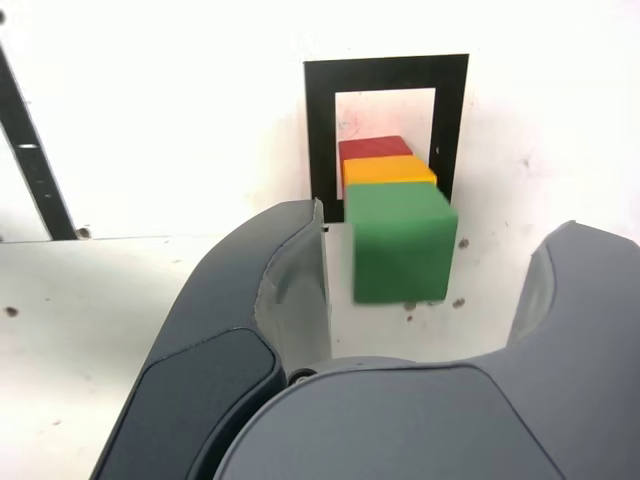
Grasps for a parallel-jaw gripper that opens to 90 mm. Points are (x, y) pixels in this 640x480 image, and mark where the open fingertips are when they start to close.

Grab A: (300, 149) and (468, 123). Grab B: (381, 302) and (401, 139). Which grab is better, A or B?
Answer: B

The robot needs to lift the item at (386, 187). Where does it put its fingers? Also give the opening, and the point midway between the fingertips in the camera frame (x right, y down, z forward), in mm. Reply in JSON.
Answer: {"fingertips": [[309, 211], [464, 239]], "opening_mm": 75, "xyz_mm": [33, -7, 181]}

